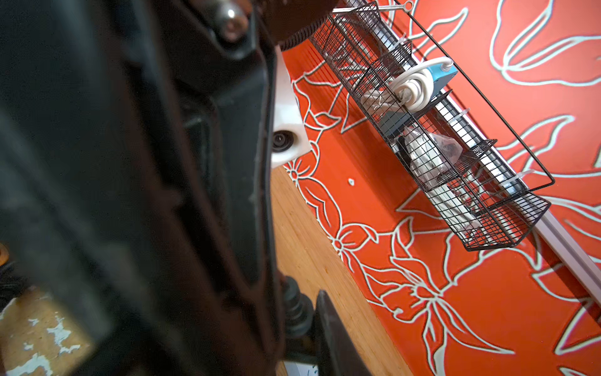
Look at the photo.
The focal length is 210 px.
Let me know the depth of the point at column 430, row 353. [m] Estimated at 0.552 meters.
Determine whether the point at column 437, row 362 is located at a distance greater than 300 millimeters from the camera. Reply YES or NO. YES
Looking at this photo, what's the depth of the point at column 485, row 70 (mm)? That's 402 millimeters.
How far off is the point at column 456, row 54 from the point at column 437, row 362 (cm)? Looks like 68.6 centimeters.
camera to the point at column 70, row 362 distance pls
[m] 0.176 meters, roughly.
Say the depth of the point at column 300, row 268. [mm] Approximately 440 millimeters.
